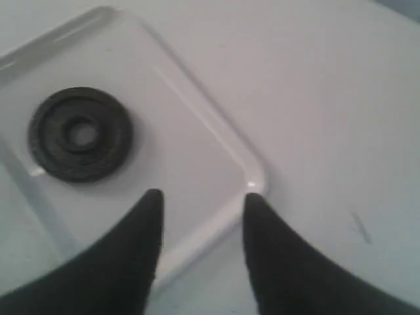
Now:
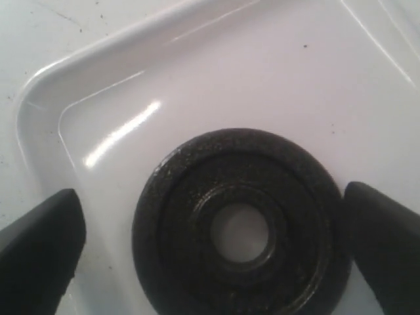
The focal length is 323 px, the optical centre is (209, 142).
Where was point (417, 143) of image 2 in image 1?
[175, 102]
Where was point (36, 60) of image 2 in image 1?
out of view
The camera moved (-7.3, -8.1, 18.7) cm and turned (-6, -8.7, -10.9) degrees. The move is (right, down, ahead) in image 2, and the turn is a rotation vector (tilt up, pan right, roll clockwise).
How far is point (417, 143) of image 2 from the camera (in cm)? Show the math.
In image 1: (175, 102)
Lens distortion: small
With the camera's turn undone = (175, 102) rotated by (6, 8.7, 10.9) degrees = (235, 66)
Shift in x = 235 − 417 = -182 px
Pixels from centre = 235 − 209 = 26 px
Depth = (focal length × move right − pixels from centre × move ahead) / shift = (323 × (-7.3) − 26 × 18.7) / (-182) = (-2357.9 − 486.2) / (-182) = -2844.1 / (-182) = 15.6 cm
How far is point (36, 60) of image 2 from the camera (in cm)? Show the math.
In image 1: out of view, so can't triangulate
Depth by eye ≈ 18.0 cm
